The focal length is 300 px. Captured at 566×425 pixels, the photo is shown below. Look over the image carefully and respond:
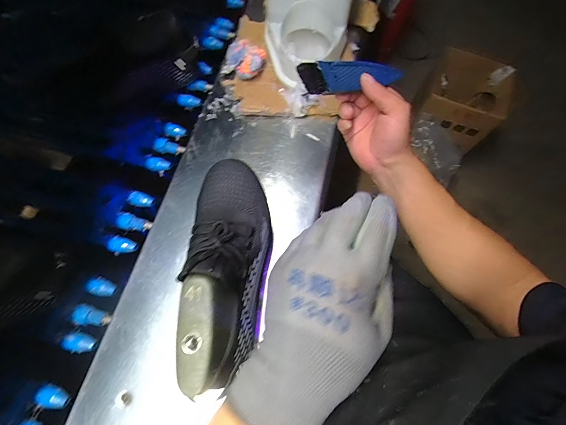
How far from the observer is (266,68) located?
512mm

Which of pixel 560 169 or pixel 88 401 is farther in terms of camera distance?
pixel 560 169

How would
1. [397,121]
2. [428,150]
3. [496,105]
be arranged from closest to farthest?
[397,121]
[428,150]
[496,105]

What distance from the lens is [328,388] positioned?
0.18m

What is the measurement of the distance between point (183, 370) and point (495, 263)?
0.35 meters

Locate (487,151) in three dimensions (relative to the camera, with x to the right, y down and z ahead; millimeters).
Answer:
(890, -268, 1291)

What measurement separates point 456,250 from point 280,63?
0.39 m

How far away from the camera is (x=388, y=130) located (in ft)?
1.11

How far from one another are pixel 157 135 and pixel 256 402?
1.539ft

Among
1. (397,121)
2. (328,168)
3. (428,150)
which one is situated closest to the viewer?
(397,121)

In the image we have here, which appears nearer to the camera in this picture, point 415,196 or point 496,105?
point 415,196

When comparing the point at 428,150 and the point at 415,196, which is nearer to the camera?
the point at 415,196

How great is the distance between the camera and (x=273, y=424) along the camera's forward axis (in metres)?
0.17

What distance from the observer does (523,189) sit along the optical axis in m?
1.46

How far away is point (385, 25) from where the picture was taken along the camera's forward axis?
1.18 meters

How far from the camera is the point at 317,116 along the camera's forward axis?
1.602 feet

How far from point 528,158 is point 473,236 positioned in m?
1.39

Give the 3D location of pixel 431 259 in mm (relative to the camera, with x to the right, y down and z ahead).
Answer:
(186, 59, 372)

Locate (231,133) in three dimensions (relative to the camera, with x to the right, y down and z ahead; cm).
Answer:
(-8.4, -12.9, 48.2)

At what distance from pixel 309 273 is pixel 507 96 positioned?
1.30 m

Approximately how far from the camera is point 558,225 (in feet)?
4.95

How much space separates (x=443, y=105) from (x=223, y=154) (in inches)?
32.37

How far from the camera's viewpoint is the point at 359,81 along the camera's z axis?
34.3cm
